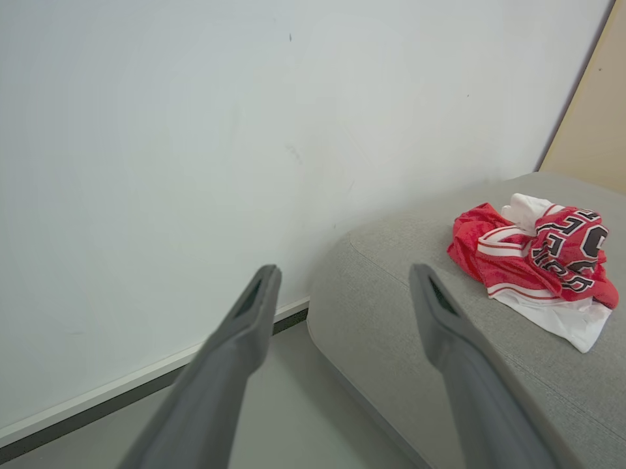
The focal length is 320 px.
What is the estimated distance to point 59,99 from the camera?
0.34 meters

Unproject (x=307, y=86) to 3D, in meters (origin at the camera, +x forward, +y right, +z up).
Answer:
(0.518, -0.008, 0.237)

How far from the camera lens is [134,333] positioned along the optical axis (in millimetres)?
532

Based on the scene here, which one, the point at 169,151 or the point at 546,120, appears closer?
the point at 169,151

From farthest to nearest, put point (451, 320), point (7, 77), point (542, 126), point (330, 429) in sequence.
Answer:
point (542, 126) → point (330, 429) → point (7, 77) → point (451, 320)

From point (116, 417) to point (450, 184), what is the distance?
100.7cm

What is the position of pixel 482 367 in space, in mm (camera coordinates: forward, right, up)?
(64, 36, -28)

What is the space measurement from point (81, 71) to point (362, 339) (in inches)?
19.25

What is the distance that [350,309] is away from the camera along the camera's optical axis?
51.1 centimetres

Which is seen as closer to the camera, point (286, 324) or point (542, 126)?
point (286, 324)

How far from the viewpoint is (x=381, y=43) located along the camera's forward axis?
0.57 m

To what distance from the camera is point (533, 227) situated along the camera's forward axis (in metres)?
0.40

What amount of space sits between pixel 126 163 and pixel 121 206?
0.187ft

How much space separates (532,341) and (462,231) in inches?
6.46

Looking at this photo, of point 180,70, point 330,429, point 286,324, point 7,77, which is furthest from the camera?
point 286,324

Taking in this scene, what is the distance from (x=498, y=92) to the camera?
87.4 cm

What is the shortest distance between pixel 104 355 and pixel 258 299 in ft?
1.84

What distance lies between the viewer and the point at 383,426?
525 mm

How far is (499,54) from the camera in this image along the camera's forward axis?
78.9 cm

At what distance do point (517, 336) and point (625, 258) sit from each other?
326 mm

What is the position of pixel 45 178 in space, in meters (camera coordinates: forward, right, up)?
(0.369, -0.298, 0.062)

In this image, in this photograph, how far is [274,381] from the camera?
2.150 ft

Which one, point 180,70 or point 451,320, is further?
point 180,70
